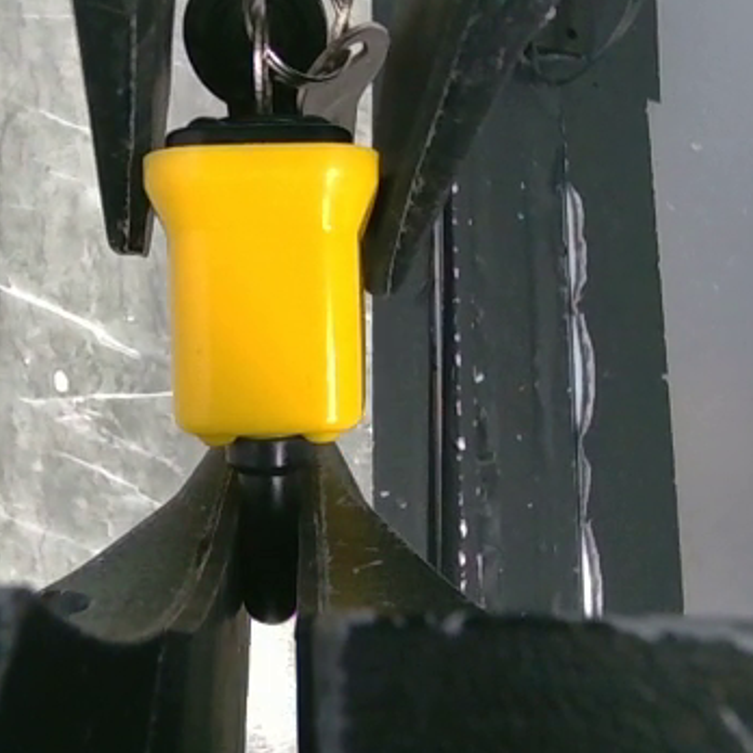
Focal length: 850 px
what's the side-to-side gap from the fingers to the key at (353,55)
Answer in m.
0.011 m to the right
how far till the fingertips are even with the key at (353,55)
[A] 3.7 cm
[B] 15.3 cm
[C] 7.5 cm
A
